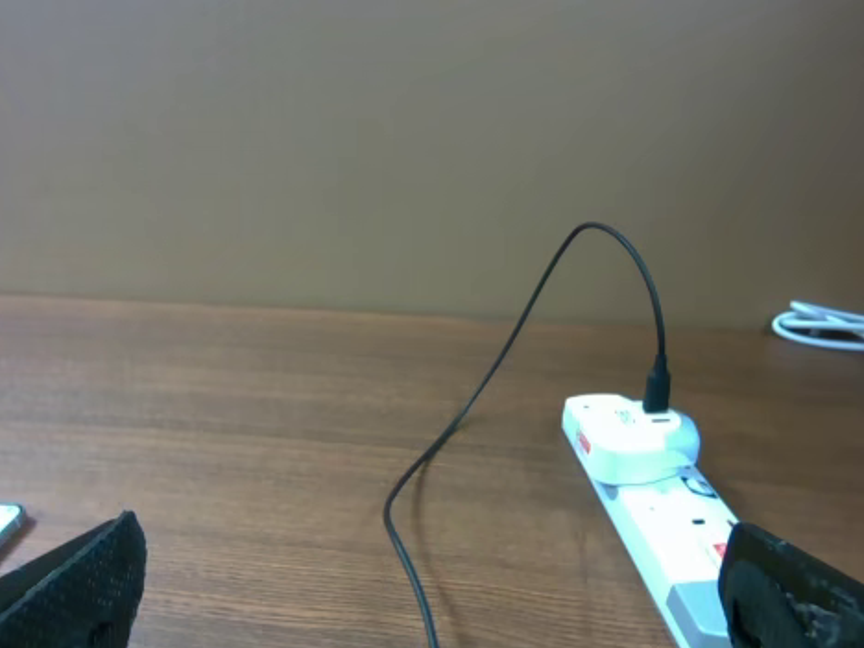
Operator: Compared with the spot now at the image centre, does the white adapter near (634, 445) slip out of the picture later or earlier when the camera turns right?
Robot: later
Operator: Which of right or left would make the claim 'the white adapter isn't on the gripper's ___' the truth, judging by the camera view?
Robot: left
